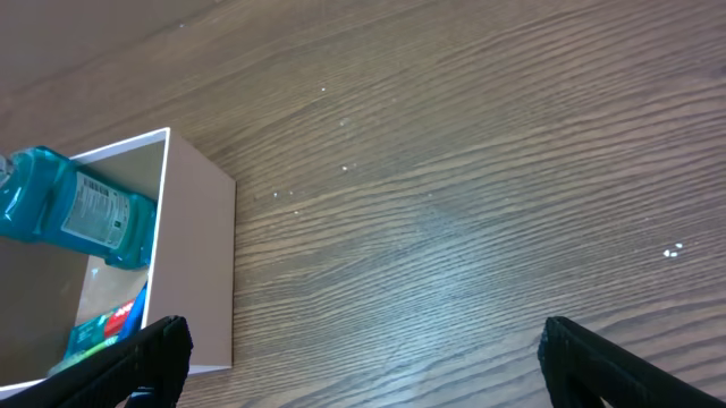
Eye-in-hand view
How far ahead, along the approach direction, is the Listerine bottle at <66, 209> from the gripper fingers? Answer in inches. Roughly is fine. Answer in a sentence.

In the pointing direction, the distance still to close between the jaws and the Listerine bottle at <66, 209> is 8 in.

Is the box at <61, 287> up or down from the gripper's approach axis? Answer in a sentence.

In gripper coordinates, pointing straight at the box at <61, 287> requires the gripper to move down.

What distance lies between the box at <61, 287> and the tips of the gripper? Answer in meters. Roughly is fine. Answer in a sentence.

The gap between the jaw tips and the box at <61, 287> is about 0.41 m.

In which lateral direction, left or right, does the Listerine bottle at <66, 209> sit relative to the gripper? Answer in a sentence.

The Listerine bottle at <66, 209> is positioned to the gripper's left.

